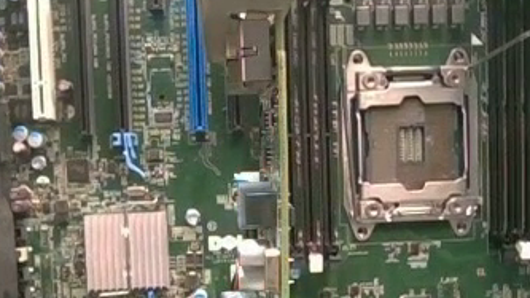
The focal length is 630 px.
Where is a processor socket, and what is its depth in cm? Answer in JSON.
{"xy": [409, 131], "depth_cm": 34.2}
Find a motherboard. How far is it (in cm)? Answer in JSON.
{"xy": [424, 54], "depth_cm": 34.2}
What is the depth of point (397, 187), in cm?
34.2
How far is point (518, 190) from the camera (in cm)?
34.5
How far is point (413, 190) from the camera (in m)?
0.343
